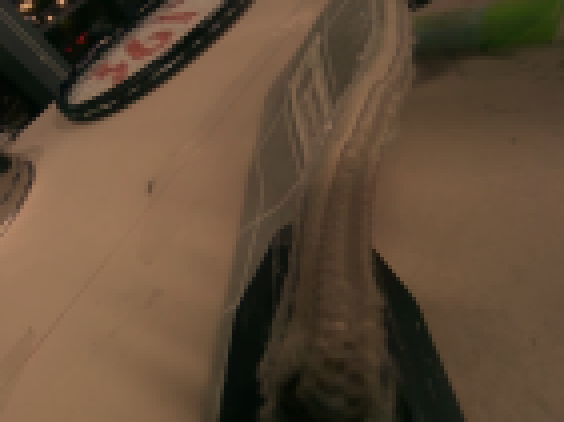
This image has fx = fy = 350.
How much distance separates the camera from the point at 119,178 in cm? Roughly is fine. 27
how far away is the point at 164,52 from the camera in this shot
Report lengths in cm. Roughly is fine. 38
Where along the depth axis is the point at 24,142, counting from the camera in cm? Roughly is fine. 45
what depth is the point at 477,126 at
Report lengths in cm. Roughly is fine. 16
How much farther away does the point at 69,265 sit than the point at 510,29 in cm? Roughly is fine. 5
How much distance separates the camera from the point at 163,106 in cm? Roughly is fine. 32
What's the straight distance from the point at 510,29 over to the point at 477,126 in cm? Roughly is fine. 7
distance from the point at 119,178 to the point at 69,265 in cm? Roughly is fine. 8
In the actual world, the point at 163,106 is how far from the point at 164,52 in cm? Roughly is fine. 10
